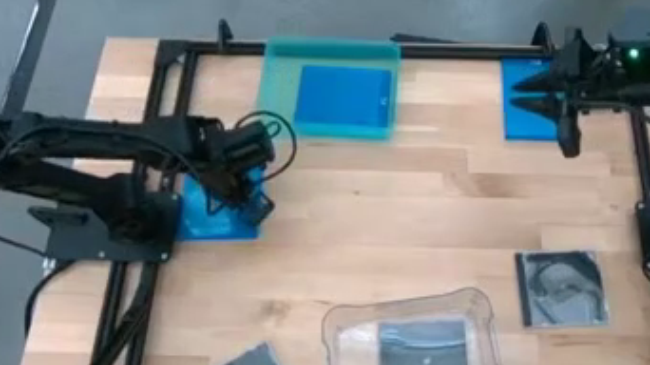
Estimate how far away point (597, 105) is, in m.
0.796
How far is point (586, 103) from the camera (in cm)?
79.9
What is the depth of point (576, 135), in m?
0.773
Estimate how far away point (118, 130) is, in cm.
77.3
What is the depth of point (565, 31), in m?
0.838
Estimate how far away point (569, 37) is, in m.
0.830
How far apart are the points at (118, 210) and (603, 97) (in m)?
0.706
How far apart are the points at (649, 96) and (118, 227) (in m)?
0.784
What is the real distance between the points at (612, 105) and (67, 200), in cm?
75.3
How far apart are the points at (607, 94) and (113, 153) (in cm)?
63.5
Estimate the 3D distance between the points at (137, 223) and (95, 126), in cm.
22.4
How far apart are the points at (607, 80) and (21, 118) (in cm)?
71.3
